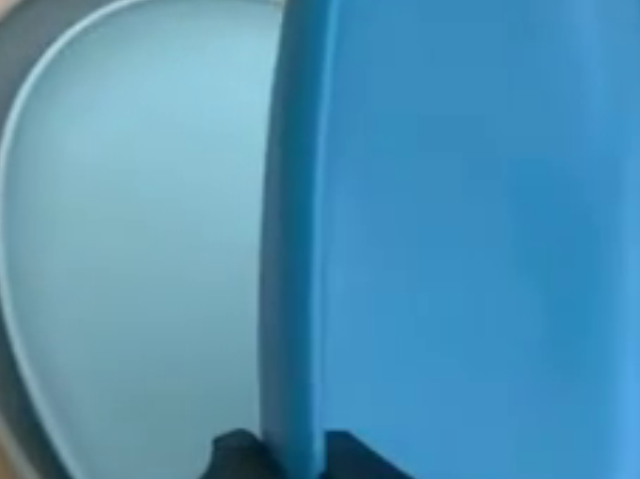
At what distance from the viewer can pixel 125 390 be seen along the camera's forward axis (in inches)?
9.61

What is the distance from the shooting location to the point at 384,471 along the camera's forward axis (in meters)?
0.093

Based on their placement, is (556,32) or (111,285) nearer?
(556,32)

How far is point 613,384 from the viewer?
221 millimetres

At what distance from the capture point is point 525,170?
0.192m

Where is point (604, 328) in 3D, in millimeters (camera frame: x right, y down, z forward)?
(65, 21, 221)

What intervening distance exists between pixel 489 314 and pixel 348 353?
1.99 inches

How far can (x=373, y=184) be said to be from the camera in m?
0.142

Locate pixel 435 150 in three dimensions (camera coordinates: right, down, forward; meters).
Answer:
(0.019, -0.015, 0.160)

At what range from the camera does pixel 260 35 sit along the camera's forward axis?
1.170ft

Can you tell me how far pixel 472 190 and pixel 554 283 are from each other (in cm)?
4.1

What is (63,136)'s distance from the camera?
271 mm

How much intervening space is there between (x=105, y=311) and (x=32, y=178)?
0.143ft

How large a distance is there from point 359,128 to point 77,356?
131 millimetres

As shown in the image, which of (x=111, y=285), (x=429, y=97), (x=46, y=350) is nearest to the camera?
(x=429, y=97)

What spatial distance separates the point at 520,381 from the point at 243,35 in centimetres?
21.0

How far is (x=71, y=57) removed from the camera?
28.4cm

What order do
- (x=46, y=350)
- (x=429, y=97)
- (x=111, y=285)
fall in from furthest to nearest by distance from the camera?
(x=111, y=285)
(x=46, y=350)
(x=429, y=97)

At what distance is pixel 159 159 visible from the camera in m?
0.298

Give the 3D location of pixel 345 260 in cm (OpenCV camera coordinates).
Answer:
(0.3, 0.3, 13.3)

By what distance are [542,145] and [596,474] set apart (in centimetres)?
7.2
